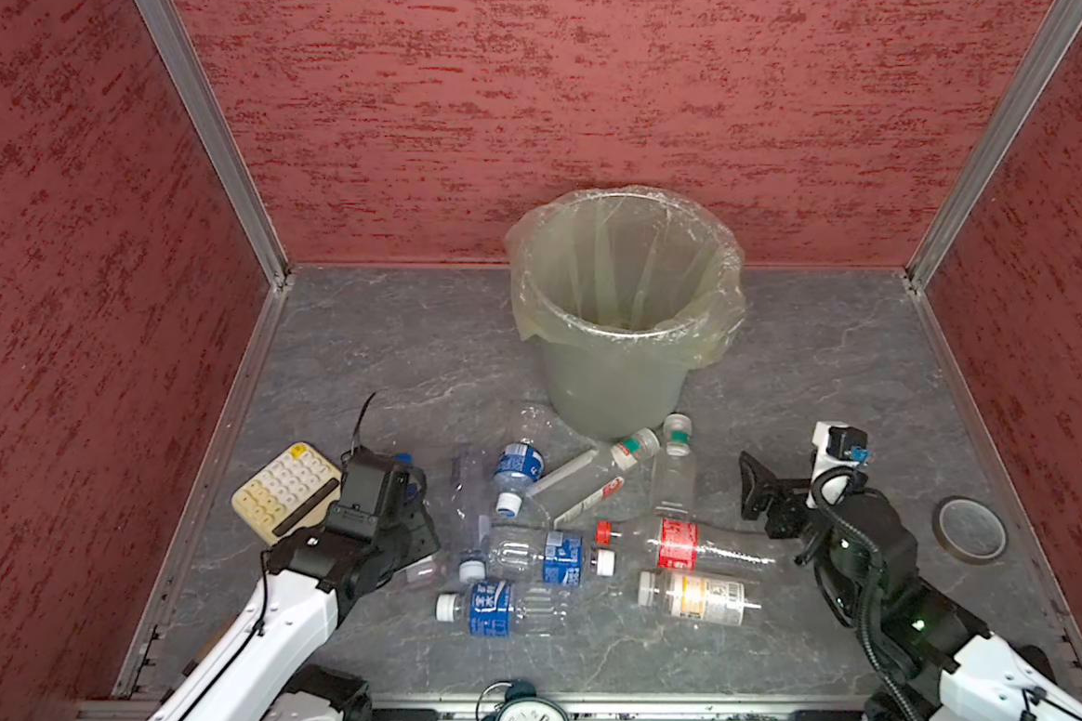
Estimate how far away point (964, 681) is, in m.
0.554
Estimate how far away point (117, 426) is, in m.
0.845
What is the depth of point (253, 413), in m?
1.051
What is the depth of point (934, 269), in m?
1.233
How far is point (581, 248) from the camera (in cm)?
98.1
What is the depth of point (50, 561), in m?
0.733
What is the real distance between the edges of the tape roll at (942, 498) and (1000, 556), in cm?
9.7
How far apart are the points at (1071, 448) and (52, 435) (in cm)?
125.1
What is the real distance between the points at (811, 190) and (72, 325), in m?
1.066
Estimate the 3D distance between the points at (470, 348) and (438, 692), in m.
0.516
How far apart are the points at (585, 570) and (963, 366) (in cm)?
76.4
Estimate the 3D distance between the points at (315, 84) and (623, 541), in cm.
79.0
